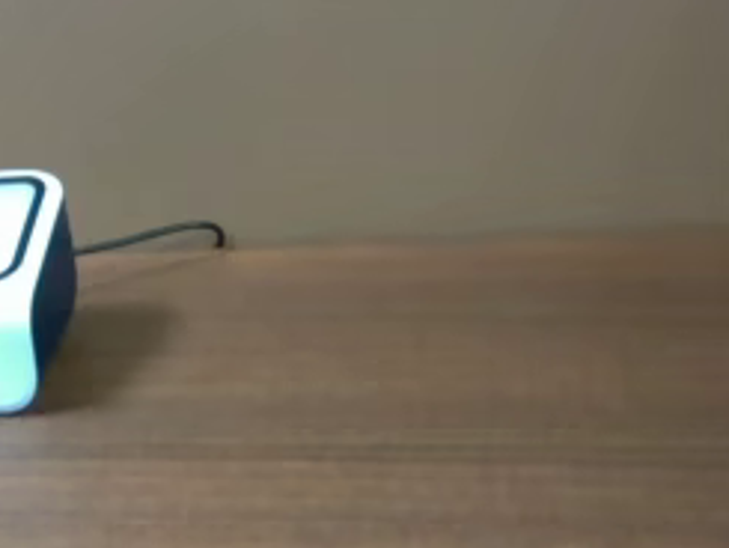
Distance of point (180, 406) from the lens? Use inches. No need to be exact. 19 in from the camera.
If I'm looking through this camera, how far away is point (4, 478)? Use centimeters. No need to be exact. Roughly 42 cm.
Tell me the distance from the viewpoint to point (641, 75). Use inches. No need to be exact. Maybe 23 in.
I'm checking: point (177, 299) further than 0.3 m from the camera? yes
